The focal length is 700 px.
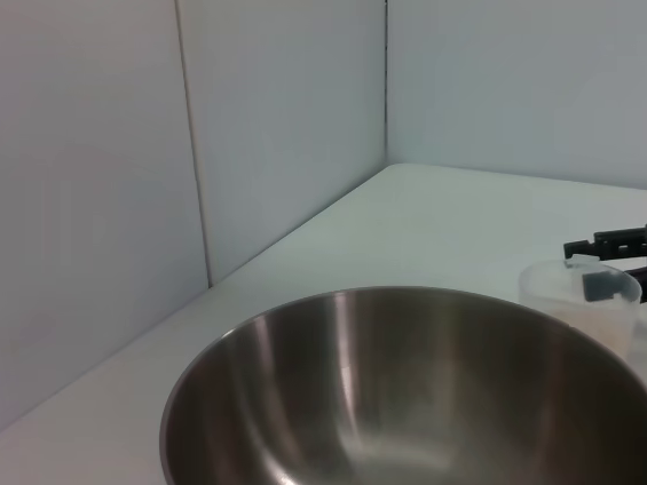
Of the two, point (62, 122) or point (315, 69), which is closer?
point (62, 122)

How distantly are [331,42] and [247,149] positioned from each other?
18.0 cm

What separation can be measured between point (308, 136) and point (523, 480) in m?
0.438

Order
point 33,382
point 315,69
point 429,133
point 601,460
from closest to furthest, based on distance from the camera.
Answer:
point 601,460, point 33,382, point 315,69, point 429,133

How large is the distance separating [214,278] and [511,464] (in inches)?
12.68

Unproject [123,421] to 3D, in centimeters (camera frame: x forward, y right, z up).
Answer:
(45.4, -13.0, -11.7)

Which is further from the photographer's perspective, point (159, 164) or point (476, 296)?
point (159, 164)

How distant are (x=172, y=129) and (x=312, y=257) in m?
0.198

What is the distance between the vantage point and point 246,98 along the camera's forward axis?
0.616 meters

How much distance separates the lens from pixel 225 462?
36.2cm

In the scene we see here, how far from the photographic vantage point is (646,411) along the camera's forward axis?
0.327 m

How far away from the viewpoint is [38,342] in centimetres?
46.3

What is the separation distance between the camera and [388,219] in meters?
0.749

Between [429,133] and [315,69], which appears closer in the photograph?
[315,69]

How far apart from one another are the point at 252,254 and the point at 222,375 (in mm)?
304

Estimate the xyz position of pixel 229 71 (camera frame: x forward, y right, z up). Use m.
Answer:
(0.588, -0.079, 0.145)

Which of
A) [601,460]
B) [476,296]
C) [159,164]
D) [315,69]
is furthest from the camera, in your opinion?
[315,69]

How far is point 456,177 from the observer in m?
0.861

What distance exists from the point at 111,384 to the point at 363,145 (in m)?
0.466

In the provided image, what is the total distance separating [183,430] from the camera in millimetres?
329

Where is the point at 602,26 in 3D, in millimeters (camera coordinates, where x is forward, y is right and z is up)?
(743, 291, 226)

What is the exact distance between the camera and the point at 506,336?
40.3cm

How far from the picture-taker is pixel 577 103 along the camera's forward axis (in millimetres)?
788
